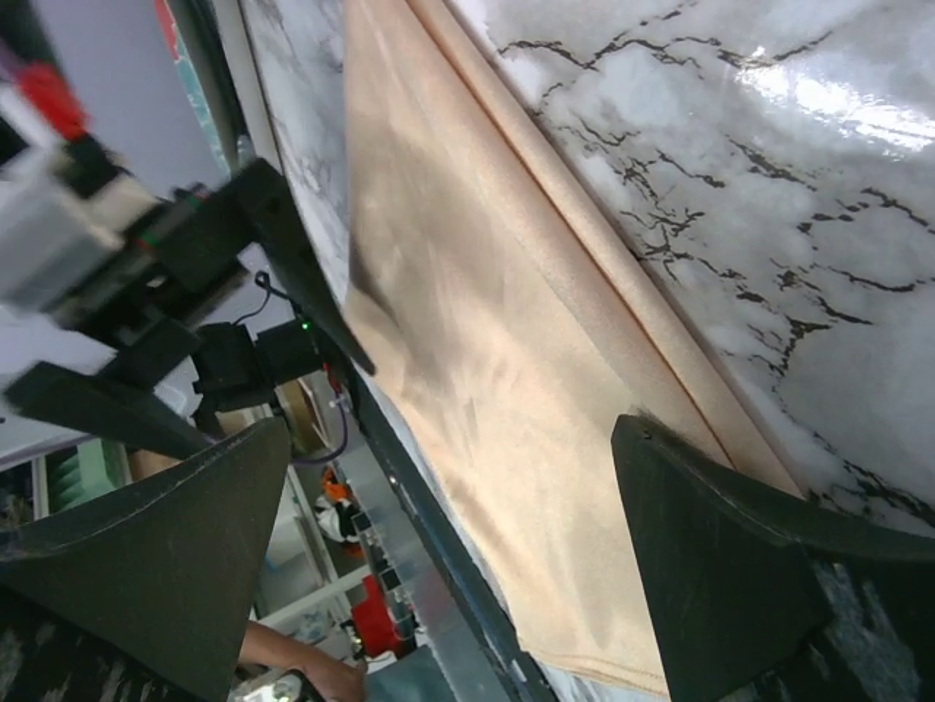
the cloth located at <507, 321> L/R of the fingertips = right
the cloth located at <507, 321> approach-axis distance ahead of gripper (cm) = 5.2
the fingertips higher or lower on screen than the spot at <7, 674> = higher
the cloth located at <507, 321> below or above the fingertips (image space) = above
